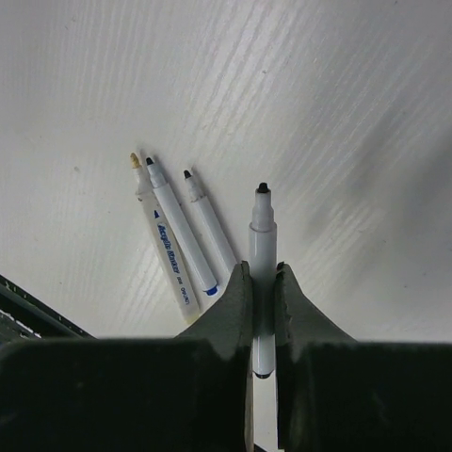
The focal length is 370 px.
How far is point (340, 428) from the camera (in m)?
0.030
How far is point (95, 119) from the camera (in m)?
0.194
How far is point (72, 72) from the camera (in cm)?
18.4
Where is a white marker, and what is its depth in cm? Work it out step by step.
Position in the image: (163, 190)
Endpoints: (146, 158), (213, 294)
Apparent size = √((213 - 146)² + (294 - 158)²) = 152 px
Actual size ≈ 8.6 cm
Depth = focal length · actual size / apparent size = 370 · 8.6 / 152 = 20.9 cm
